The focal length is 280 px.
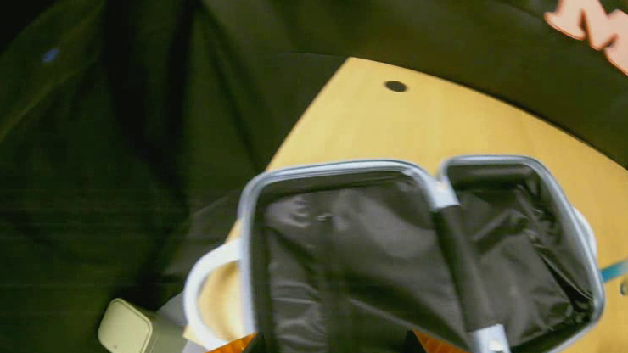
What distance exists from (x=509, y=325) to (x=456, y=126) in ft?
1.413

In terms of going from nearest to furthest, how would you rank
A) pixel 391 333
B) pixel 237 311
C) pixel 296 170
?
1. pixel 391 333
2. pixel 237 311
3. pixel 296 170

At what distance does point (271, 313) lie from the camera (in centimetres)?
22.4

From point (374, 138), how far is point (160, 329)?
825 millimetres

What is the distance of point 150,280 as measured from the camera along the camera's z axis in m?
0.743

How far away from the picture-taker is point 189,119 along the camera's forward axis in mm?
745

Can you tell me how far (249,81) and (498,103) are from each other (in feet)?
2.419

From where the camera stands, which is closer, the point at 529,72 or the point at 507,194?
the point at 507,194

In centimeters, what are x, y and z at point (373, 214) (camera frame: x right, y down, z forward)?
(6.7, 4.8, 29.8)

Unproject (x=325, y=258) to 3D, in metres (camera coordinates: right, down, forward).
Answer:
(0.011, 0.094, 0.265)

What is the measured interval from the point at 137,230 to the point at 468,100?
37.81 inches

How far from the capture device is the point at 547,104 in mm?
511

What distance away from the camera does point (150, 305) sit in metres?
0.765

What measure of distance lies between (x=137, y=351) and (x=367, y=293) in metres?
0.752

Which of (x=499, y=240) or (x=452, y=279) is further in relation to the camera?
(x=499, y=240)

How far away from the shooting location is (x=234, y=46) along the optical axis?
708 mm

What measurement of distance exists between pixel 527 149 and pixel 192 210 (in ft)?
3.332

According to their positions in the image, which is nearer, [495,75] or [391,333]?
[391,333]

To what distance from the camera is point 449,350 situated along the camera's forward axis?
87 millimetres

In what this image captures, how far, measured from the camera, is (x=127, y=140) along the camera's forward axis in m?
0.534

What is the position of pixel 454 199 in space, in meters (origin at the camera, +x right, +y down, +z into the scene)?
(0.161, 0.025, 0.281)

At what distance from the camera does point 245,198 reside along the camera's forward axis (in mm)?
287

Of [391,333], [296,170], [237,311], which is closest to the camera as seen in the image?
[391,333]
